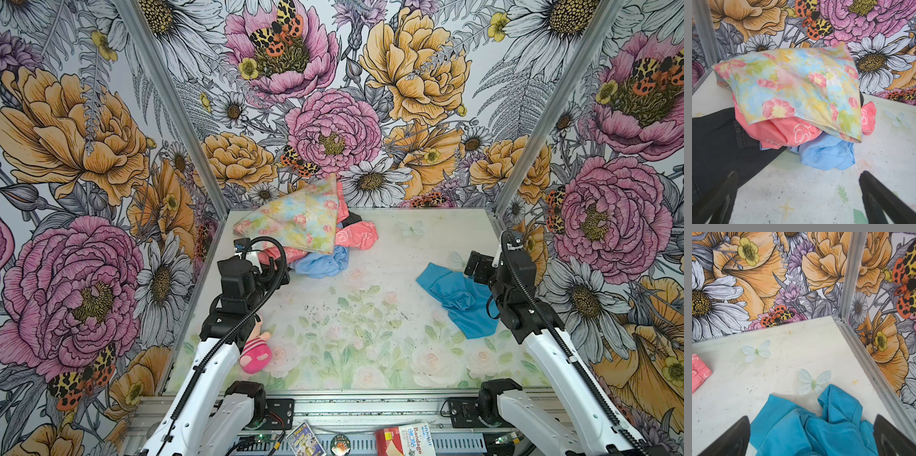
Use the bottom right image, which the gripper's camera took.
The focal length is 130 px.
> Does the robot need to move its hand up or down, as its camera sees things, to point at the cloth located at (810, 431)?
Down
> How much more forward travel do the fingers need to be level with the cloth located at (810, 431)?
10.0 cm
